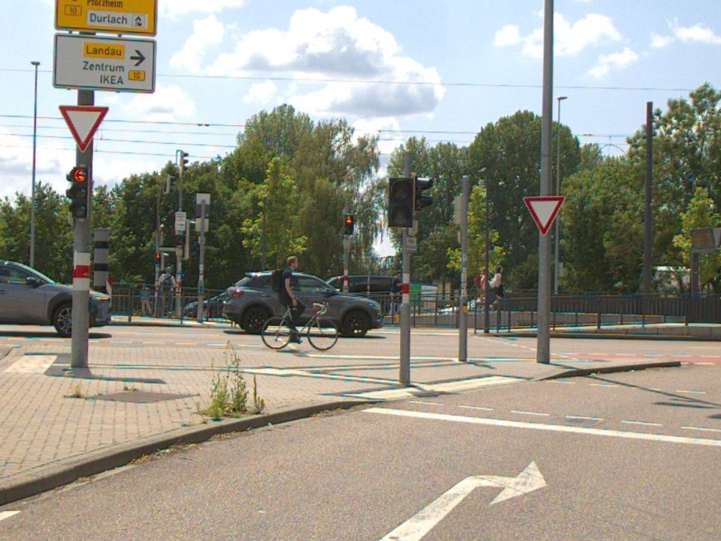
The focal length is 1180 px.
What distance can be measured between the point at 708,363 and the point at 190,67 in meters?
13.0

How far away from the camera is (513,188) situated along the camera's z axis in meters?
23.4

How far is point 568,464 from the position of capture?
10810mm

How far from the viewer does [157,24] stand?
19737 millimetres

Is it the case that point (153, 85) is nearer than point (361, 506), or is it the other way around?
point (361, 506)

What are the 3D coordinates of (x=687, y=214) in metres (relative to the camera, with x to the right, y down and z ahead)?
(19.39, -3.16, 70.52)

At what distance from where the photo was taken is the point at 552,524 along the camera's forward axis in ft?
26.4

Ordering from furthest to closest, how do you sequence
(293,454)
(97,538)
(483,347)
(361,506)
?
1. (483,347)
2. (293,454)
3. (361,506)
4. (97,538)

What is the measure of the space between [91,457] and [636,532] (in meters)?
4.35

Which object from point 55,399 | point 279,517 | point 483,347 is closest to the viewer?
point 279,517

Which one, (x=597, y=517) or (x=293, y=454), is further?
(x=293, y=454)

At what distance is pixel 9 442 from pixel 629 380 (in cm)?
1337

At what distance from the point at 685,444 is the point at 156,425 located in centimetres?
553

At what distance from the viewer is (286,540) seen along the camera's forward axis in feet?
23.5

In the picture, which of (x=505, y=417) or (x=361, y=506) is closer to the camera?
(x=361, y=506)

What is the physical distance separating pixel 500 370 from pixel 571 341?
11.5 metres

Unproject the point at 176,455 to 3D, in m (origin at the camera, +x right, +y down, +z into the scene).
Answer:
(-1.62, 1.55, 10.39)

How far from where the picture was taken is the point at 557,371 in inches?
841

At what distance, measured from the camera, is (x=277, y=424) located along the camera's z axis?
12.9m

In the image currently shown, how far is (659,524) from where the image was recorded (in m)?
8.12

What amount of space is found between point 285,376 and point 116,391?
4.97 metres

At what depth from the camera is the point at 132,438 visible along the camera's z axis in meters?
10.6

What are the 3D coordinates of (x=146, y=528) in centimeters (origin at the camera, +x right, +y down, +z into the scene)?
(-133, 152, 730)
